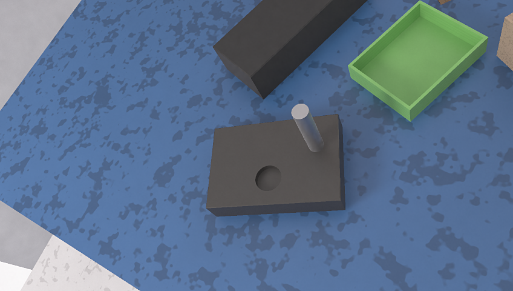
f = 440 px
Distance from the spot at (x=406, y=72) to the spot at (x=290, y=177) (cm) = 11.6 centimeters
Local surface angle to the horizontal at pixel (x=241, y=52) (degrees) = 0°
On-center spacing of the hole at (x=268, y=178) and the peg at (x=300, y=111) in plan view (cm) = 3.9 centimeters
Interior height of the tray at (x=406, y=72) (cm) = 1.4 centimeters
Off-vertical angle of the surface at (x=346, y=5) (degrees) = 0°
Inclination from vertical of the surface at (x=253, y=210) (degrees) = 0°
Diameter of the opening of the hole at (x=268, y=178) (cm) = 1.9 centimeters
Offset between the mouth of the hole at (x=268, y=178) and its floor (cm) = 0.4 centimeters
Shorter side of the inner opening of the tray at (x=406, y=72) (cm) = 5.4 centimeters
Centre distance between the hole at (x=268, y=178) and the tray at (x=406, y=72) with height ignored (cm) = 13.5 centimeters
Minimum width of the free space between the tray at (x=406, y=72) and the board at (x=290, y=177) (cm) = 3.3 centimeters
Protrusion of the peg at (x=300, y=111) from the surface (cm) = 4.5 centimeters
